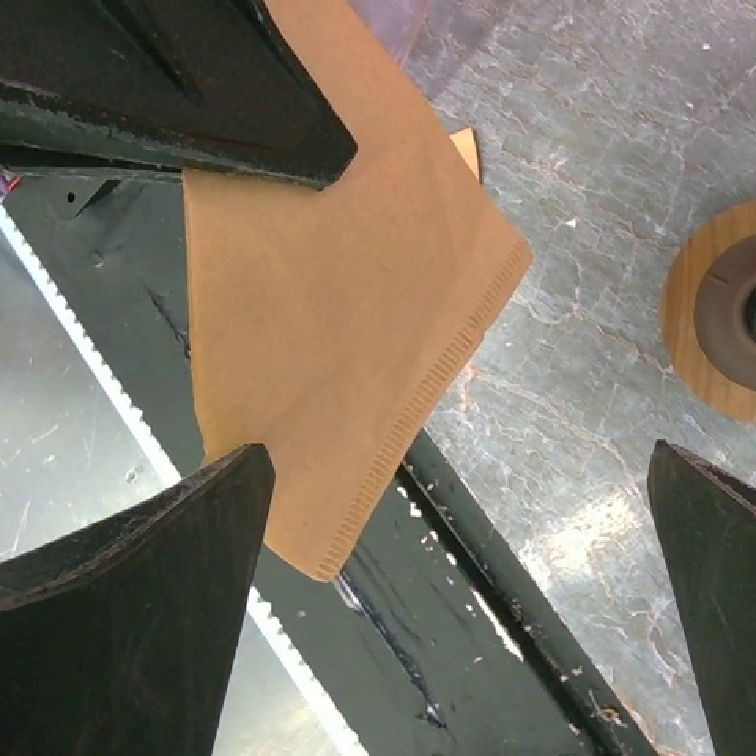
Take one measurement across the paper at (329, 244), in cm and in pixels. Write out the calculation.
Physical span ~ 9.4 cm
Endpoints: (206, 442), (421, 98)
Span in pixels = sqrt((421 - 206)**2 + (442 - 98)**2) = 406 px
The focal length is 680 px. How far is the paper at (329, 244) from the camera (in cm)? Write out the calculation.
Depth = focal length * physical span / span in pixels = 680 * 9.4 / 406 = 15.7 cm
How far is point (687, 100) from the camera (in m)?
0.307
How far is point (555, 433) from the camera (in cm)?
33.8
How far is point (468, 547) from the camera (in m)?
0.366
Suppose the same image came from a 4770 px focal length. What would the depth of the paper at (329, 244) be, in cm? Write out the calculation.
Depth = focal length * physical span / span in pixels = 4770 * 9.4 / 406 = 110.4 cm
